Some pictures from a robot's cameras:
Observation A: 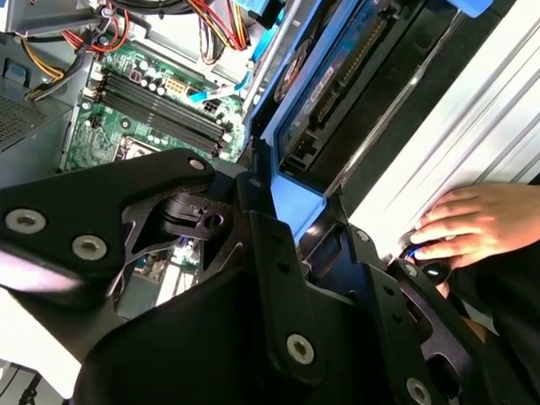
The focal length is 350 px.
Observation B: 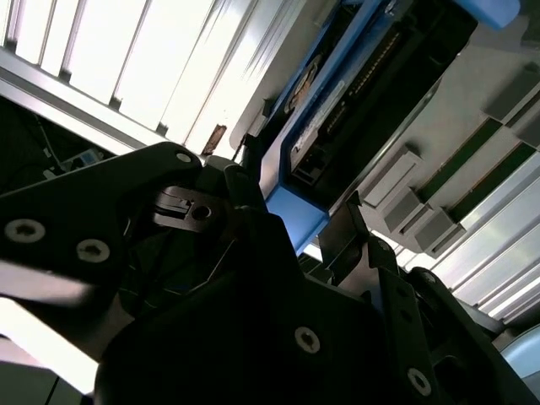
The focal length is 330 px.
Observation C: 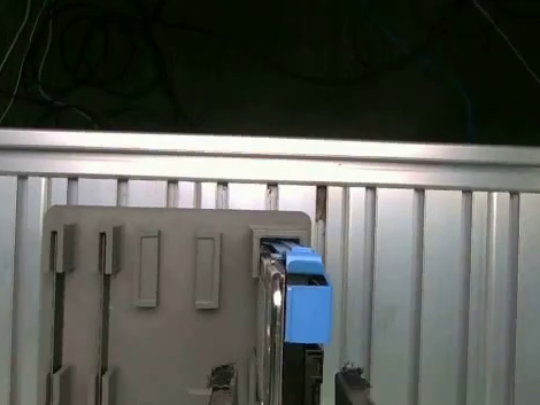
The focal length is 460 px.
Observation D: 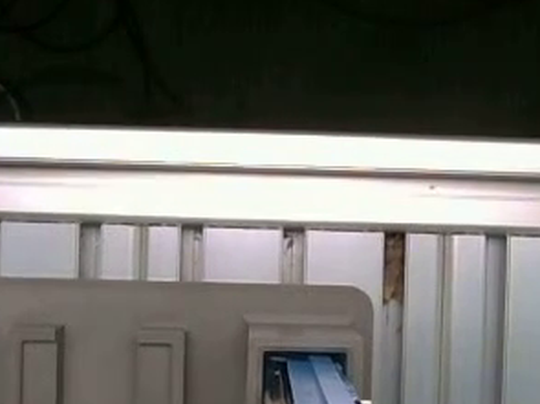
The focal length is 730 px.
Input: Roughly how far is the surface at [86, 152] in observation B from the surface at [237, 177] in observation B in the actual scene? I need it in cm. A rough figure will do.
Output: 122 centimeters.
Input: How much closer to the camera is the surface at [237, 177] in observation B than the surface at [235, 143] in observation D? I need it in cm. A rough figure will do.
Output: 17 centimeters.
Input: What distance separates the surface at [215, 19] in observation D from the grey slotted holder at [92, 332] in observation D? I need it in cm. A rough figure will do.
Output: 91 centimeters.
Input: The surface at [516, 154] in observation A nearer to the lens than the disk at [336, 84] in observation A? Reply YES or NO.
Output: NO.
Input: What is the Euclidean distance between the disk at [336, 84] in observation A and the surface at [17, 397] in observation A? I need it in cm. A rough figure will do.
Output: 144 centimeters.
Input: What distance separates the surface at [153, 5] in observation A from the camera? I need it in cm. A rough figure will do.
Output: 28 centimeters.
